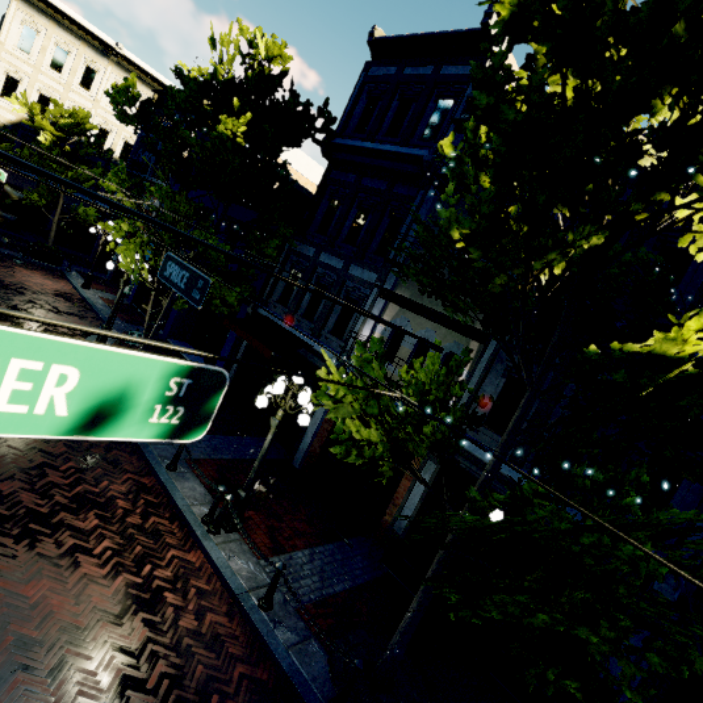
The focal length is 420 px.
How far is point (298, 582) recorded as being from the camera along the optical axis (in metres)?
8.39

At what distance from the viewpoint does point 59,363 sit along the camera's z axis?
188cm

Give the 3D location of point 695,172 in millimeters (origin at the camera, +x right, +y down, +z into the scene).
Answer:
(3437, -1777, 4035)

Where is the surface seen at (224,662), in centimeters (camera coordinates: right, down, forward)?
(-189, 465, 632)

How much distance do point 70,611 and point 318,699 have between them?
3.79 m

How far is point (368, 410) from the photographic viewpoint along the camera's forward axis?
226 inches

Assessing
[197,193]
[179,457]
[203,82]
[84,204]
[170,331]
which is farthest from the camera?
[84,204]

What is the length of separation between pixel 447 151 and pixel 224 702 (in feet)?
26.7

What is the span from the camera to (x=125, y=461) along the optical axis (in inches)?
395

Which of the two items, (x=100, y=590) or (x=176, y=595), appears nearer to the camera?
(x=100, y=590)

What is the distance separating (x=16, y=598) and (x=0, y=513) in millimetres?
1861

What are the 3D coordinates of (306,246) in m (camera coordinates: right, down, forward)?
(-1.60, -3.84, 15.61)

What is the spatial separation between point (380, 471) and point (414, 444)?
35.5 inches

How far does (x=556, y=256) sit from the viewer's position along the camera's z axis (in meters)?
4.53

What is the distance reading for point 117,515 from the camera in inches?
326

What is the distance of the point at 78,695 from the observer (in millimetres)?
5188

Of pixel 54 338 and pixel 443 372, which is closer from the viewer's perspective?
pixel 54 338

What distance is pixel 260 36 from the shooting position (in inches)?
444

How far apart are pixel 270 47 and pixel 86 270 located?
815 inches

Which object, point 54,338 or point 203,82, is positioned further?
point 203,82

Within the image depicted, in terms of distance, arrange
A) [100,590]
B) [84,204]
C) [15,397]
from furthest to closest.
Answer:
1. [84,204]
2. [100,590]
3. [15,397]

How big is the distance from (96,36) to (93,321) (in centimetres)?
2103

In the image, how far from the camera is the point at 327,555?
965cm
